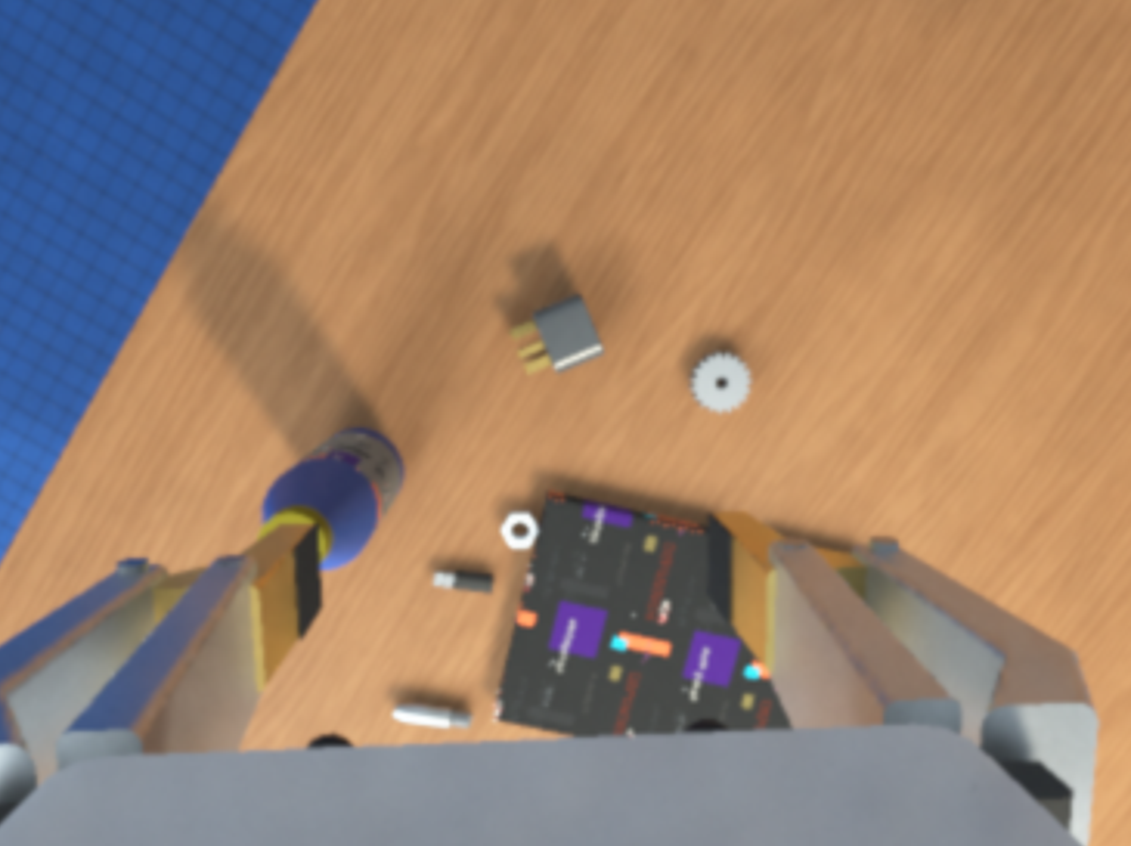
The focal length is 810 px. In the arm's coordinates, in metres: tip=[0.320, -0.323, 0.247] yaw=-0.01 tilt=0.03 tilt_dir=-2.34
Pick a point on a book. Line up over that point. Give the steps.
Book: pixel (627, 633)
Where the gripper would land: (522, 379)
Gap right in the picture ≈ 0.062 m
Gap up in the picture ≈ -0.158 m
Picture right, in the arm's axes = (cos(yaw), sin(yaw)) = (cos(-0.01), sin(-0.01)) = (1.000, -0.010)
Picture up, in the arm's axes = (-sin(yaw), cos(yaw)) = (0.010, 1.000)
Move = gap right × picture right + gap up × picture up = 0.062 × (1.000, -0.010) + (-0.158) × (0.010, 1.000) = (0.060, -0.159) m
Target = tip + move = (0.320, -0.323) + (0.060, -0.159) = (0.380, -0.482) m
Length of the move = √(0.060² + (-0.159)²) = 0.170 m
Lined up before the move (within 0.02 m)? 0.170 ≥ 0.02, so no
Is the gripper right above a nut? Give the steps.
Nut: pixel (525, 519)
Where the gripper would land: (522, 379)
Gap right in the picture ≈ 0.000 m
Gap up in the picture ≈ -0.085 m
Picture right, in the arm's axes = (cos(yaw), sin(yaw)) = (cos(-0.01), sin(-0.01)) = (1.000, -0.010)
Picture up, in the arm's axes = (-sin(yaw), cos(yaw)) = (0.010, 1.000)
Move = gap right × picture right + gap up × picture up = 0.000 × (1.000, -0.010) + (-0.085) × (0.010, 1.000) = (-0.001, -0.085) m
Target = tip + move = (0.320, -0.323) + (-0.001, -0.085) = (0.319, -0.408) m
Length of the move = √((-0.001)² + (-0.085)²) = 0.085 m
Lined up (within 0.02 m)? 0.085 ≥ 0.02, so no
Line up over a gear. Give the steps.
Gear: pixel (729, 382)
Where the gripper would land: (522, 379)
Gap right in the picture ≈ 0.124 m
Gap up in the picture ≈ -0.003 m
Picture right, in the arm's axes = (cos(yaw), sin(yaw)) = (cos(-0.01), sin(-0.01)) = (1.000, -0.010)
Picture up, in the arm's axes = (-sin(yaw), cos(yaw)) = (0.010, 1.000)
Move = gap right × picture right + gap up × picture up = 0.124 × (1.000, -0.010) + (-0.003) × (0.010, 1.000) = (0.124, -0.004) m
Target = tip + move = (0.320, -0.323) + (0.124, -0.004) = (0.444, -0.327) m
Length of the move = √(0.124² + (-0.004)²) = 0.124 m
Lined up before the move (within 0.02 m)? 0.124 ≥ 0.02, so no
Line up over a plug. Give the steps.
Plug: pixel (562, 336)
Where the gripper would land: (522, 379)
Gap right in the picture ≈ 0.024 m
Gap up in the picture ≈ 0.027 m
Picture right, in the arm's axes = (cos(yaw), sin(yaw)) = (cos(-0.01), sin(-0.01)) = (1.000, -0.010)
Picture up, in the arm's axes = (-sin(yaw), cos(yaw)) = (0.010, 1.000)
Move = gap right × picture right + gap up × picture up = 0.024 × (1.000, -0.010) + 0.027 × (0.010, 1.000) = (0.024, 0.027) m
Target = tip + move = (0.320, -0.323) + (0.024, 0.027) = (0.344, -0.296) m
Length of the move = √(0.024² + 0.027²) = 0.036 m
Lined up before the move (within 0.02 m)? 0.036 ≥ 0.02, so no
